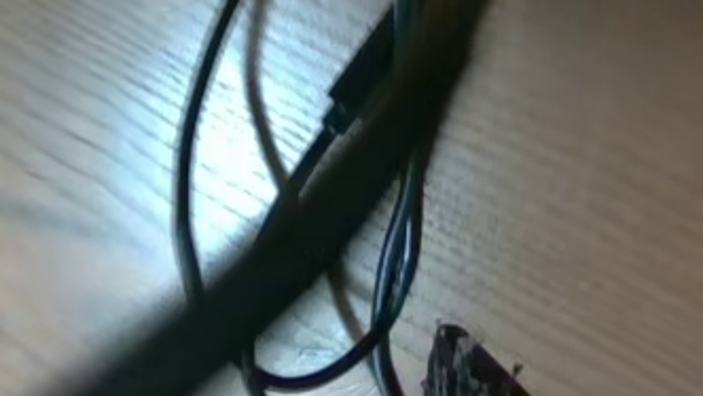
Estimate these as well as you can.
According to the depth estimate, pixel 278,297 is 8.6in from the camera.
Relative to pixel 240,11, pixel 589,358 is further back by 1.1in.
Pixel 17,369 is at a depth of 10.1in.
